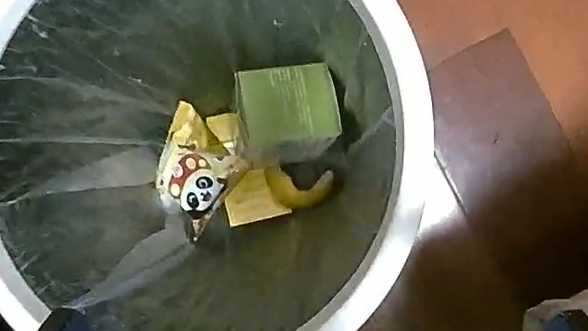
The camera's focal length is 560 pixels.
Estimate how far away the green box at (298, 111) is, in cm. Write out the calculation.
Physical span ≈ 7.0 cm
Endpoints: (242, 120), (339, 106)
Apparent span = √((339 − 242)² + (120 − 106)²) = 98 px
Distance = focal length × physical span ÷ apparent span = 560 × 7.0 ÷ 98 = 40.0 cm
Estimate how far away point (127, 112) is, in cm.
38.8
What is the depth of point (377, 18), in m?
0.23
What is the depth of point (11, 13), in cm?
24.7
